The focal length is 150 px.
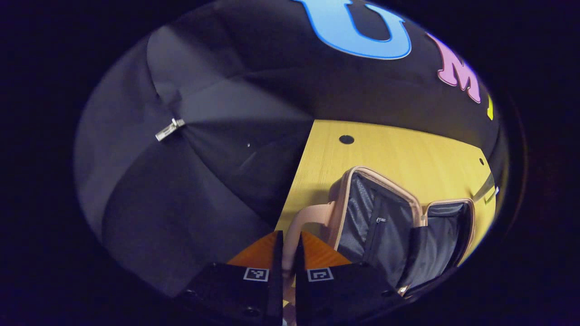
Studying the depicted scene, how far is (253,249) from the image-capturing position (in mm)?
87

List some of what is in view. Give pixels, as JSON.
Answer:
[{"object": "small beige suitcase", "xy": [344, 199]}, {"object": "skin care tube", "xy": [484, 191]}, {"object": "yellow table", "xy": [398, 145]}]
